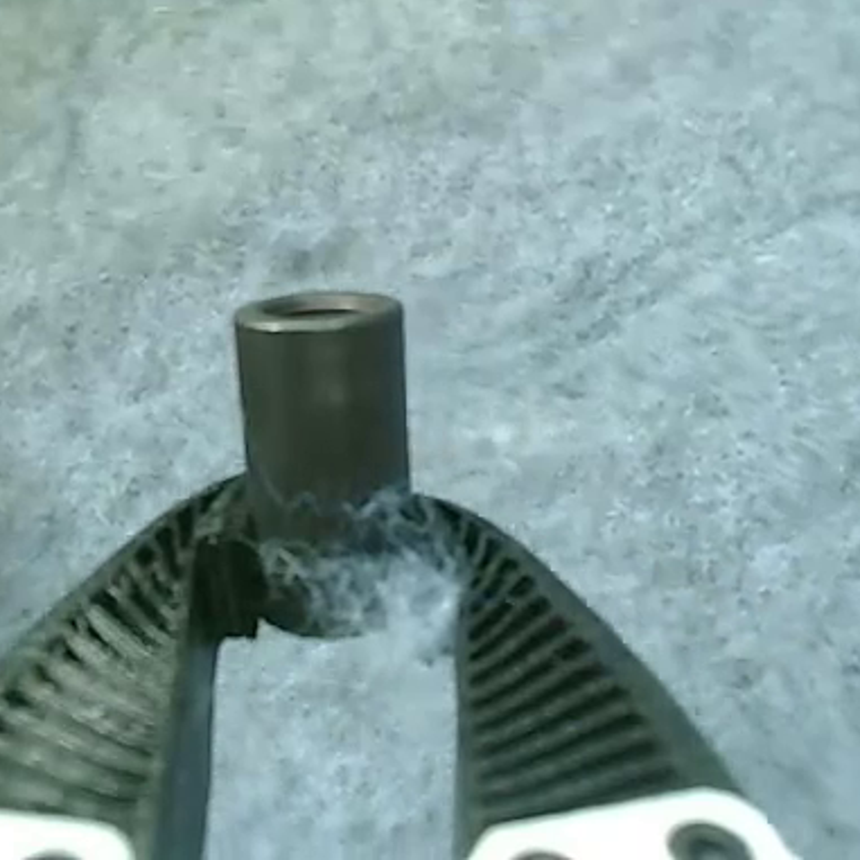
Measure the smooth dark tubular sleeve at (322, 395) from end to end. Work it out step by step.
True size ≈ 2.7 cm
Endpoints: (317, 295), (332, 558)
Size in pixels = √((332 − 317)² + (558 − 295)²) = 263 px
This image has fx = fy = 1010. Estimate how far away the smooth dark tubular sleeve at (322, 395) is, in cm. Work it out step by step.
Distance from the camera = focal length × true size / size in pixels = 1010 × 2.7 / 263 = 10.4 cm
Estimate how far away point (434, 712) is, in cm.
16.4
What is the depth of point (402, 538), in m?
0.10
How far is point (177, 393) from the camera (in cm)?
19.6
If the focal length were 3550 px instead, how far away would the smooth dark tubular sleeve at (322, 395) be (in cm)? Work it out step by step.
Distance from the camera = focal length × true size / size in pixels = 3550 × 2.7 / 263 = 36.4 cm
